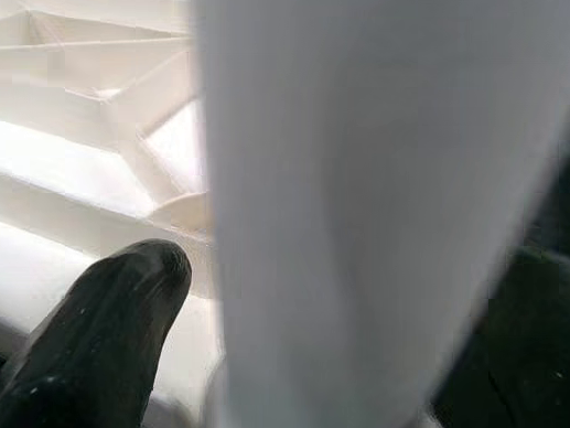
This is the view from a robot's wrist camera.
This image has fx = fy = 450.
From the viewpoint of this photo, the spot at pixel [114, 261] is 7.5cm away.
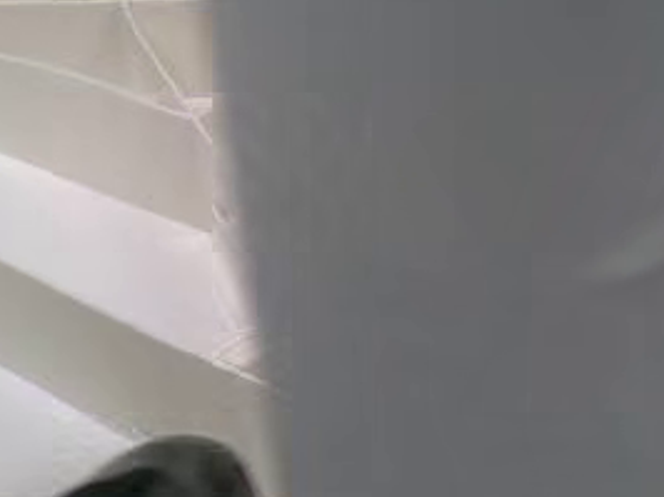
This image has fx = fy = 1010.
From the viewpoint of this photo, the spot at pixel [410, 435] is 5.4cm away.
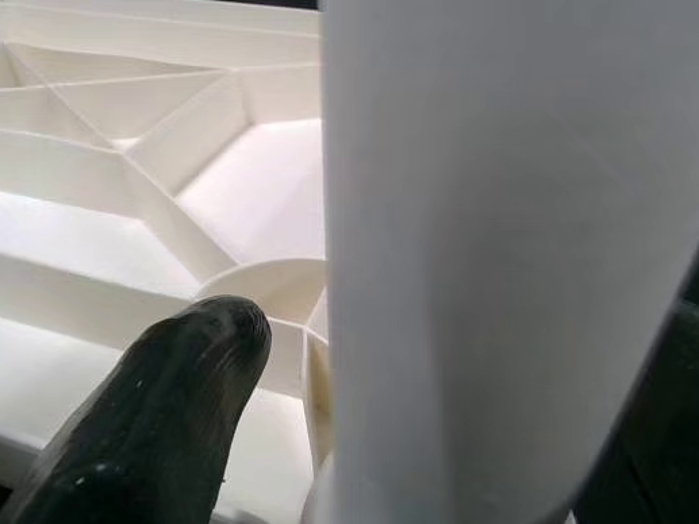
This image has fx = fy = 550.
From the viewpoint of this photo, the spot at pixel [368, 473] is 6.9cm away.
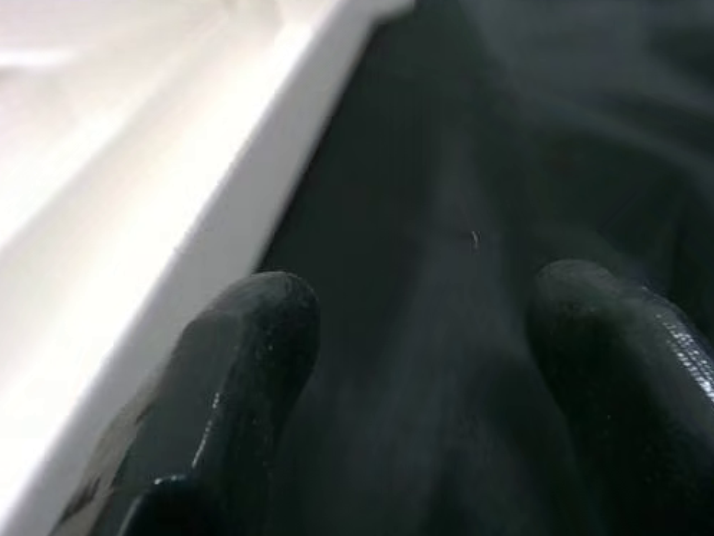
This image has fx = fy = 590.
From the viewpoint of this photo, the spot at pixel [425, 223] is 18.0cm away.
